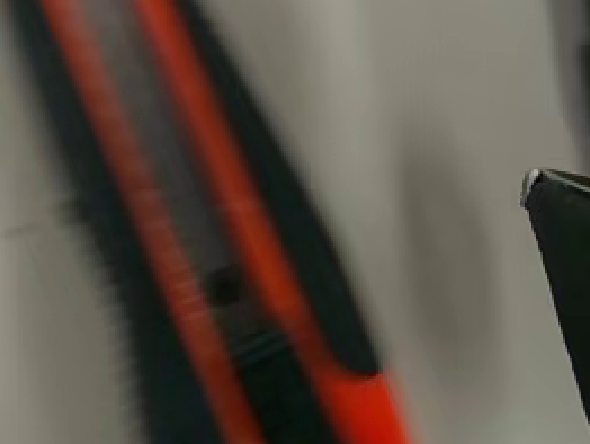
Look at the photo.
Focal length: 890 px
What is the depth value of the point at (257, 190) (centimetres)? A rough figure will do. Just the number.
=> 13
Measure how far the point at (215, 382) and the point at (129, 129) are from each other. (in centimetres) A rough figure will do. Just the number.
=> 4
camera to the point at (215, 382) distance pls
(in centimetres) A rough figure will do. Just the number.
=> 13
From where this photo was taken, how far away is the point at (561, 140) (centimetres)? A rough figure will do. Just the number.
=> 16
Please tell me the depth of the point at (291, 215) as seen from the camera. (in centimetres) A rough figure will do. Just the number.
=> 13
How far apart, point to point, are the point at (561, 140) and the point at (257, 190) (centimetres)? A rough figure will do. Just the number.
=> 6
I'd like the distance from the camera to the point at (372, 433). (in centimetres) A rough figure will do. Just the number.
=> 13
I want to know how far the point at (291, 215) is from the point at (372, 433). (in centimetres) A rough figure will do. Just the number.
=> 3
